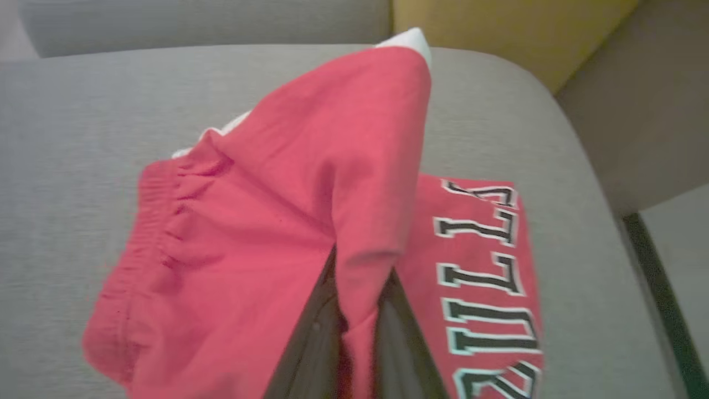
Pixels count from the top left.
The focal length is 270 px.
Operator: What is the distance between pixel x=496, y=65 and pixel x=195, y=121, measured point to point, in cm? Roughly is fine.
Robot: 35 cm
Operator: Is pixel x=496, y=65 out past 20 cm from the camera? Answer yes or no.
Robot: Yes
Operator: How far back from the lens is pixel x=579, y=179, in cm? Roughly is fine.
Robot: 26 cm
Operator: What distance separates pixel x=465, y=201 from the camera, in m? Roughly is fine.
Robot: 0.19 m
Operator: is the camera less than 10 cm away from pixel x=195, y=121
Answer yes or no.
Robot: No
